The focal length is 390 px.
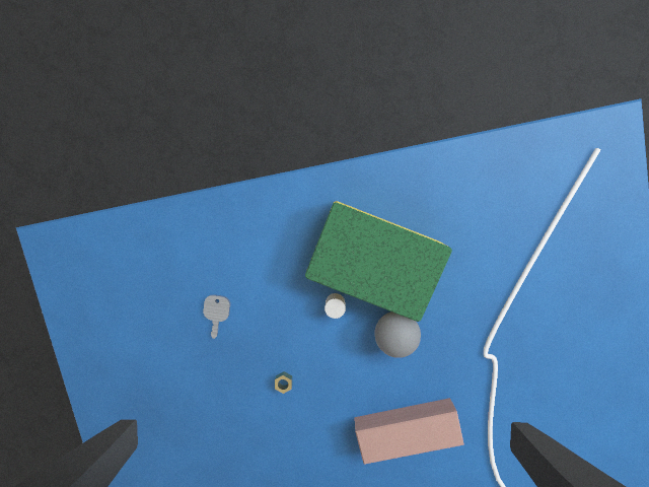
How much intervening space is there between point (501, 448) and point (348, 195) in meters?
0.288

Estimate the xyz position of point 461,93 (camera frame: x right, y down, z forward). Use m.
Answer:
(0.327, -0.356, 0.925)

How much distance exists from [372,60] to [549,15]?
0.412 m

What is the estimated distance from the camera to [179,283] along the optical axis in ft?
1.204

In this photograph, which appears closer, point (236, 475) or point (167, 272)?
point (167, 272)

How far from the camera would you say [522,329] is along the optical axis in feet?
1.184

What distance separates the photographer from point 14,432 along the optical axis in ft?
3.622

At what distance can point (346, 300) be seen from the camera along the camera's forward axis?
1.192 ft

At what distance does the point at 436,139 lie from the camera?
94.3cm

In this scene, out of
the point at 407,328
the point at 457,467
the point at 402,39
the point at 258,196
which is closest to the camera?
the point at 407,328

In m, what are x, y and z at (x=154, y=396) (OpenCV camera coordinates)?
(-0.168, 0.151, 0.385)

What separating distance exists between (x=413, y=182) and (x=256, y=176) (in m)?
0.685

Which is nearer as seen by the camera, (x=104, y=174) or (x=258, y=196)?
(x=258, y=196)

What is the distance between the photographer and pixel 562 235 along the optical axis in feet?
1.139

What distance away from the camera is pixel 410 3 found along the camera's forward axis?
2.955ft

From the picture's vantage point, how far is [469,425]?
1.237 ft

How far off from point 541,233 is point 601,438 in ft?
0.693
